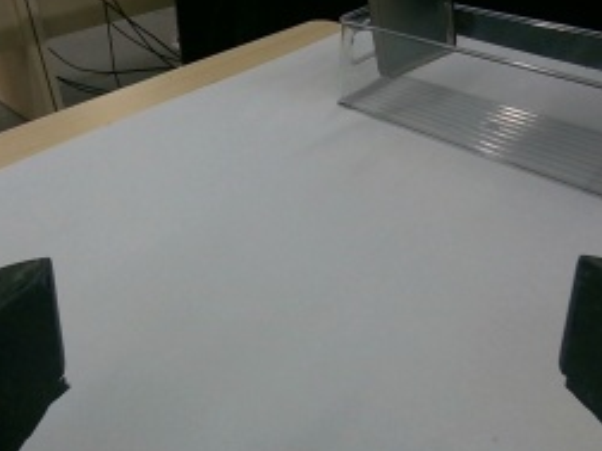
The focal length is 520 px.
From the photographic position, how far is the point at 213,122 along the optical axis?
0.43m

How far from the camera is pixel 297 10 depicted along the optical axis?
4.621ft

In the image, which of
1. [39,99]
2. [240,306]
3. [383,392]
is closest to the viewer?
[383,392]

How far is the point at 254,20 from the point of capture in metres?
1.52

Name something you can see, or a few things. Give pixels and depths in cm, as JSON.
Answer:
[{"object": "tray", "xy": [541, 130], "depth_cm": 40.7}, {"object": "case", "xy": [409, 5], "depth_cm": 44.1}]

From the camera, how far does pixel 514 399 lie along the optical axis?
23.4 centimetres

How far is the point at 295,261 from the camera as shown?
11.82 inches

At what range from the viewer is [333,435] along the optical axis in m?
0.22

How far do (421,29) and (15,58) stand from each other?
1.63 meters

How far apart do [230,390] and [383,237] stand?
0.14 metres

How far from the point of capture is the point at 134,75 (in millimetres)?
2008

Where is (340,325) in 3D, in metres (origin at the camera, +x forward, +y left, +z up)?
(0.264, -0.020, -0.051)

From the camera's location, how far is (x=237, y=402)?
0.742ft

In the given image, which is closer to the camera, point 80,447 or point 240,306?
point 80,447

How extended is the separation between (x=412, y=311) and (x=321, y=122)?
21.3cm

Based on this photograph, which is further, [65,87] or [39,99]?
[65,87]

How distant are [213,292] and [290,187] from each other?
111 millimetres

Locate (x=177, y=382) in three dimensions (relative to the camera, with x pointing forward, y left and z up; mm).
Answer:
(232, 56, -72)
